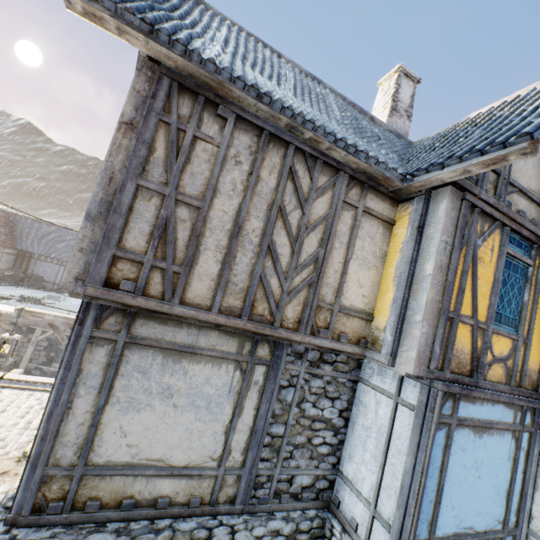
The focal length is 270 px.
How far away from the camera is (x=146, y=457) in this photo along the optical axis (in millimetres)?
3924

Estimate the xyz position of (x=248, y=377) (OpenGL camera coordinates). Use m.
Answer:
(-0.36, -1.79, -4.48)

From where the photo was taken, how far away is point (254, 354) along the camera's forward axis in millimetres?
4523

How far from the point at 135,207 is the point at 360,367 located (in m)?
4.93

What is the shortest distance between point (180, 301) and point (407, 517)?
4510 millimetres

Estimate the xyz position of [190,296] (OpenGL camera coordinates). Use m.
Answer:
(-1.06, -0.35, -3.58)

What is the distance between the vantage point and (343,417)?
5305mm

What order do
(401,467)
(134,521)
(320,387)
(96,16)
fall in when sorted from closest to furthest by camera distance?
(96,16) < (134,521) < (401,467) < (320,387)

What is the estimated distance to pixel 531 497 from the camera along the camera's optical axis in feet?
20.2

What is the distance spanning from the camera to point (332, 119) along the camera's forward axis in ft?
17.6

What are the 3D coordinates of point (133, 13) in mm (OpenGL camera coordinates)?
(-1445, 2716, -2863)

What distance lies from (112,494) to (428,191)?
6.61 meters

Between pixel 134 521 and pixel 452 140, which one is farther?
pixel 452 140

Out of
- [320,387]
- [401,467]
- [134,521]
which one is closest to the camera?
[134,521]

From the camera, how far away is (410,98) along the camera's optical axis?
27.1ft

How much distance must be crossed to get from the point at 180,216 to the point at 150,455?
348 cm

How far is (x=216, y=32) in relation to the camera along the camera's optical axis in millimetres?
4676

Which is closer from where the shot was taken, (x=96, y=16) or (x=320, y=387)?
(x=96, y=16)

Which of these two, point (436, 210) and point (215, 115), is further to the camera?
point (436, 210)

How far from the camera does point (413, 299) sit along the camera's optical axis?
4.30m

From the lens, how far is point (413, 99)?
832 centimetres

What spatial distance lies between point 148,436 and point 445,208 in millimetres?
5658

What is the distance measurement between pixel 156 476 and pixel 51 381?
23.4 ft
